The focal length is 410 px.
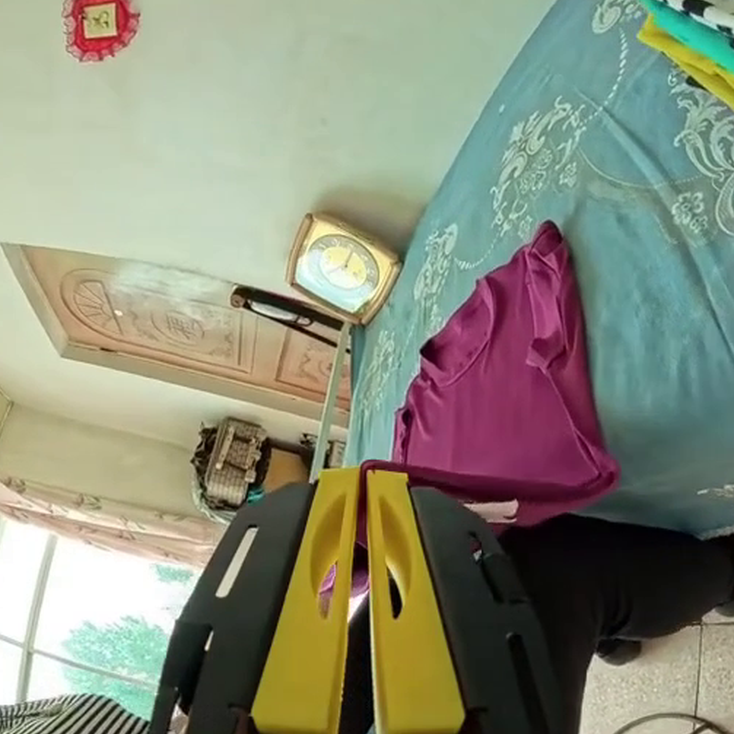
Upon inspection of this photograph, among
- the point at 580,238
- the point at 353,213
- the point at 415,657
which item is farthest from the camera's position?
the point at 353,213

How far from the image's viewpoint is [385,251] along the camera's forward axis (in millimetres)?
1426

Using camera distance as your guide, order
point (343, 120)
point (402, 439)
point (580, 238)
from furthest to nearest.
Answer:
1. point (343, 120)
2. point (402, 439)
3. point (580, 238)

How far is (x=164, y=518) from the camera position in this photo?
9.897 ft

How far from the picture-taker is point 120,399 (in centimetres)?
288.0

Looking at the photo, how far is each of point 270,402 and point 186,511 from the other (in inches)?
55.15

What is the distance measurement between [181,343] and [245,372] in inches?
17.57

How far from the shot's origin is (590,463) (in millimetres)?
349

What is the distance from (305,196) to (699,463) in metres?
1.390

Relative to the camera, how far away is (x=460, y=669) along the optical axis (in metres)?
0.056

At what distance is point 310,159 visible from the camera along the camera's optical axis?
50.56 inches

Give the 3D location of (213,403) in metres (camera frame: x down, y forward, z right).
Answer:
(0.218, 2.759, -1.068)

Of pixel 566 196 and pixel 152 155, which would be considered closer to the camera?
pixel 566 196

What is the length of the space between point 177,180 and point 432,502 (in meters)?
1.626

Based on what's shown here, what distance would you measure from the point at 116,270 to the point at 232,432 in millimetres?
1373

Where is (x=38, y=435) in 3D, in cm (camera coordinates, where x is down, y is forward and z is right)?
(43.0, 305.8, -302.7)

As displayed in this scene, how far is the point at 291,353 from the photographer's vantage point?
2338 mm

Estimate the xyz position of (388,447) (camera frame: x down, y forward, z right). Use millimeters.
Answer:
(191, 984, 53)

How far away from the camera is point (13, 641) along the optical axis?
2288 mm

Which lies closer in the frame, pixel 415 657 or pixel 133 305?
pixel 415 657

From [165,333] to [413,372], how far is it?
183.7 cm

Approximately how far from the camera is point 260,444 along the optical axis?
110.70 inches

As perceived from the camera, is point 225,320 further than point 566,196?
Yes
